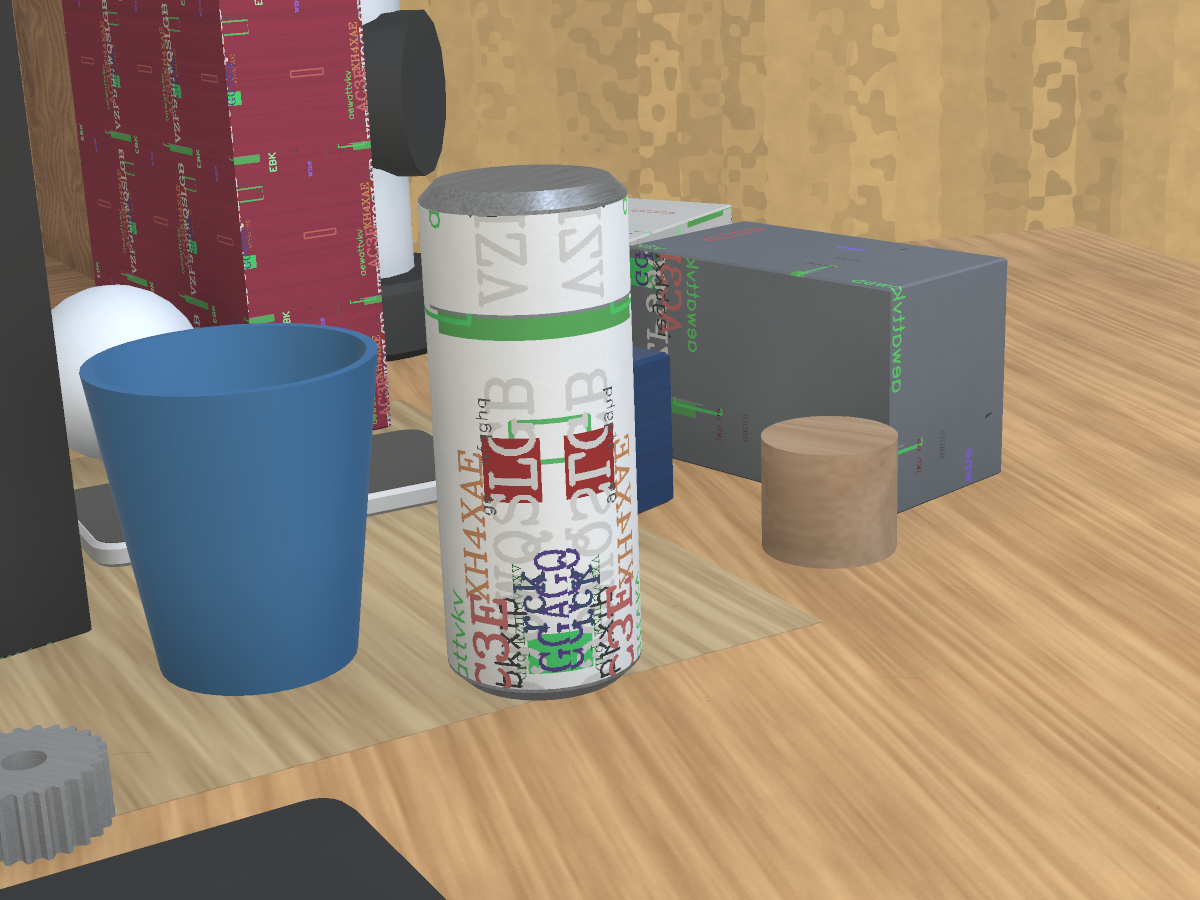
### checking depth order, point (417, 174) or the can seen at (533, 426) nearer the camera?
can seen at (533, 426)

### checking depth order, the box seen at (827, 345) or the gear seen at (52, 792) nearer the camera?
gear

### checking depth order, point (522, 209) or point (1191, 247) nearer the camera?
point (522, 209)

### checking depth order, point (471, 521) or the cylinder seen at (829, 491) nearer the camera?
point (471, 521)

### checking depth order, point (181, 86) or point (633, 189) nearer the camera?
point (181, 86)

### At what distance from the camera does point (1151, 778) appear? Measure in inches.
16.9

